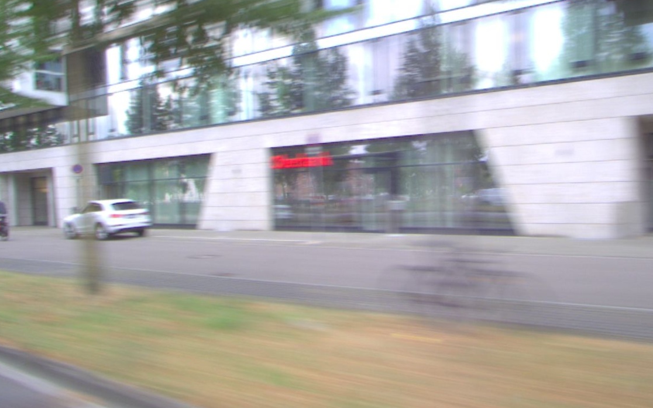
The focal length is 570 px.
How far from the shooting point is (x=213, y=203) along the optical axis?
2816 centimetres

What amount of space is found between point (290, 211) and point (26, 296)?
1650 centimetres

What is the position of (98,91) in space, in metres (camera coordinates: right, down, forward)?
(-12.68, -6.12, 35.10)

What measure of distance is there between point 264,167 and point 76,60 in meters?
16.8

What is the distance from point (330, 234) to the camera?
73.8ft

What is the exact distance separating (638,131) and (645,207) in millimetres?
2516

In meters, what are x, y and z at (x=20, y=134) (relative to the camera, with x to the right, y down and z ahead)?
(-19.95, -4.45, 41.78)

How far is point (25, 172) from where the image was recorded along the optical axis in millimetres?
45028

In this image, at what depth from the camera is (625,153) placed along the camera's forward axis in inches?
616

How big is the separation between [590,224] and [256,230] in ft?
48.4

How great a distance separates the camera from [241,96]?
1081 inches

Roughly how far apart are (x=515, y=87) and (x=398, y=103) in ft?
15.4

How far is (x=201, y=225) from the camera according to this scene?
2882cm

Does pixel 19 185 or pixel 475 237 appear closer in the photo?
pixel 475 237

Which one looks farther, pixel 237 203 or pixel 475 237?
pixel 237 203

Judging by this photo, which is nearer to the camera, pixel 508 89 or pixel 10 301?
pixel 10 301

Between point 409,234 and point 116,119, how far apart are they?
20233 mm

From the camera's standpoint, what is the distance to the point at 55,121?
1682 inches

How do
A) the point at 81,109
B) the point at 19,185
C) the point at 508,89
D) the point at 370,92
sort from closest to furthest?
the point at 81,109 → the point at 508,89 → the point at 370,92 → the point at 19,185

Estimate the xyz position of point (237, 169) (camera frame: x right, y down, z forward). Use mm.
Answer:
(-3925, -1515, 27024)

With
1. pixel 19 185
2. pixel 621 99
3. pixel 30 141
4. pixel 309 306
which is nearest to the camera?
pixel 309 306

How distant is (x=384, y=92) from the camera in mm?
21697

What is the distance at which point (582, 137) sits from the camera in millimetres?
16481
